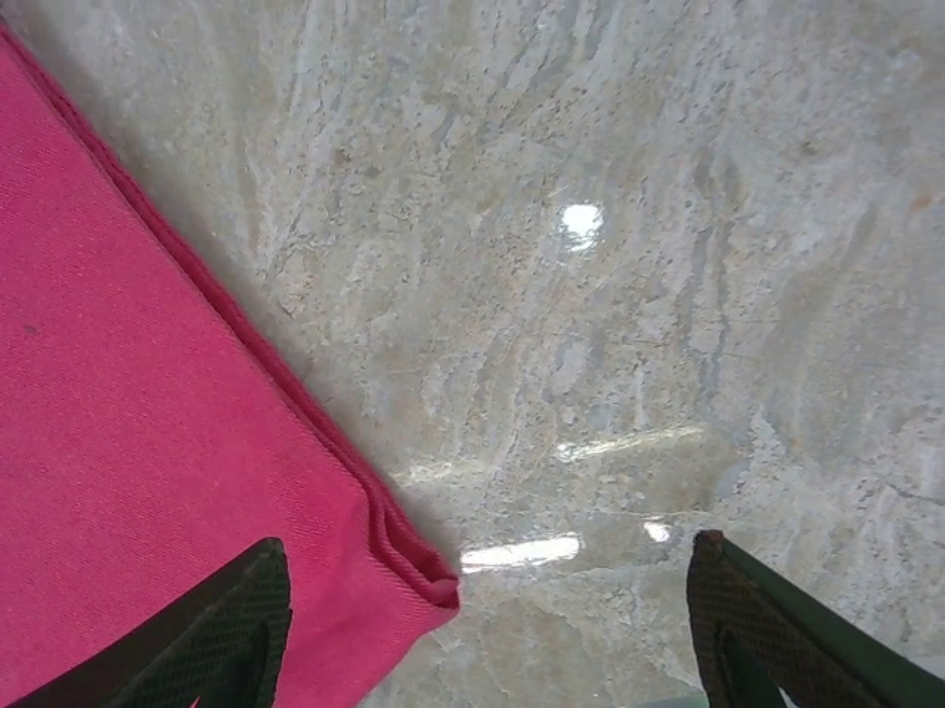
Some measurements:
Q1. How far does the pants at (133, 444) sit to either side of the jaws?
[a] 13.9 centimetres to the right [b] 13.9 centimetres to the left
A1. [b] 13.9 centimetres to the left

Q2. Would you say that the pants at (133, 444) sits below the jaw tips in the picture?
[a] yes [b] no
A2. [b] no

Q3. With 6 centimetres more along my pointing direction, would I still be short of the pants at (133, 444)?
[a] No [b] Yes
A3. [b] Yes

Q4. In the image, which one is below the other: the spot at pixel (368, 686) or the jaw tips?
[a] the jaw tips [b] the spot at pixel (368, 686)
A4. [b] the spot at pixel (368, 686)

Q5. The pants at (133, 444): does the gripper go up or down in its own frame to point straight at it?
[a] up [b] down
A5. [b] down

